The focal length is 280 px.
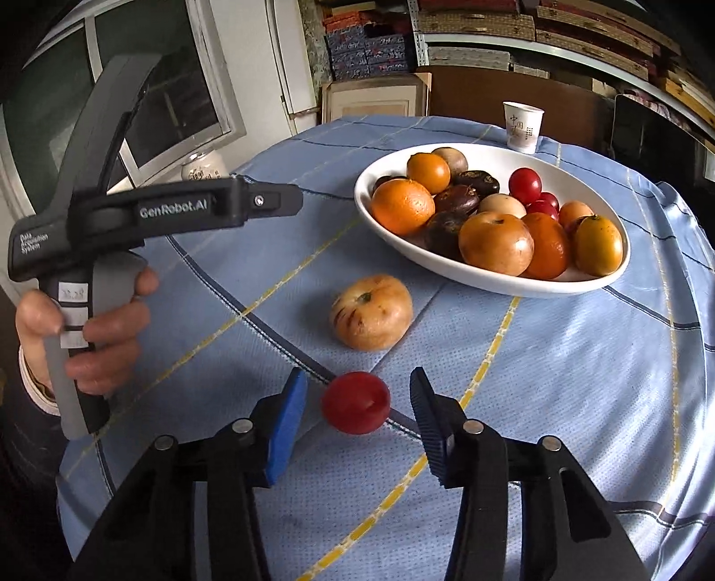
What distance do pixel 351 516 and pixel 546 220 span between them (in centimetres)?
19.9

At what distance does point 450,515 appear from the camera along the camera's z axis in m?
0.093

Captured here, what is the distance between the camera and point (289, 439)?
8.3cm

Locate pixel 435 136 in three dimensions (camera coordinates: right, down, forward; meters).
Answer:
(0.141, -0.313, 0.428)

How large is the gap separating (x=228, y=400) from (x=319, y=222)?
0.186 meters

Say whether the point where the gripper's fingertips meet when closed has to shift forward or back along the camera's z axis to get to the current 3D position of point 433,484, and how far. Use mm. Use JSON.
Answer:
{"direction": "back", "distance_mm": 24}

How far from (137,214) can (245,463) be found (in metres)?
0.092

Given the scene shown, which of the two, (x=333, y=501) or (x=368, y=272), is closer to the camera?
(x=333, y=501)

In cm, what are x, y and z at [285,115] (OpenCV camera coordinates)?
(-41.3, -105.4, 123.4)

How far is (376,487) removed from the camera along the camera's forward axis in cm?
10.8

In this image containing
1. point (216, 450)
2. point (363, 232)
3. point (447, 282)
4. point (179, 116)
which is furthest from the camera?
point (179, 116)

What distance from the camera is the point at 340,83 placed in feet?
3.901

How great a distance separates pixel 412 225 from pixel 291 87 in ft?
5.117

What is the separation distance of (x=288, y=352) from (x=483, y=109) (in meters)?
1.317

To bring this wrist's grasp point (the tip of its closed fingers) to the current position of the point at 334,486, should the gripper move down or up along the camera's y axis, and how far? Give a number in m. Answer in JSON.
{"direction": "down", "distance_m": 0.050}

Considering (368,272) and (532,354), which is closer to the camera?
(532,354)

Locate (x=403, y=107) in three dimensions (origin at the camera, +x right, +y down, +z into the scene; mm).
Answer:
(211, -953, 1074)

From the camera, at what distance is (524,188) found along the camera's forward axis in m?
0.177

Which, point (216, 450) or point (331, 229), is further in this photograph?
point (331, 229)

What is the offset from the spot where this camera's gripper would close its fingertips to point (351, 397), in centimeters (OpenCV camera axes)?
(-0.5, 0.4, -1.3)

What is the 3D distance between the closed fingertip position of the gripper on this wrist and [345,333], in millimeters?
27

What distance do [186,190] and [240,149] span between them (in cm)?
142.1

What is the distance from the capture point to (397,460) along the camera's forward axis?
116mm

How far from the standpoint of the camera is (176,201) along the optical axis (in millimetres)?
78

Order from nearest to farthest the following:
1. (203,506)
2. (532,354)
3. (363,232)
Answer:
(203,506) < (532,354) < (363,232)

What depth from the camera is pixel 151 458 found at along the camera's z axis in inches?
2.06

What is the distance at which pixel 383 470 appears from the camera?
0.114m
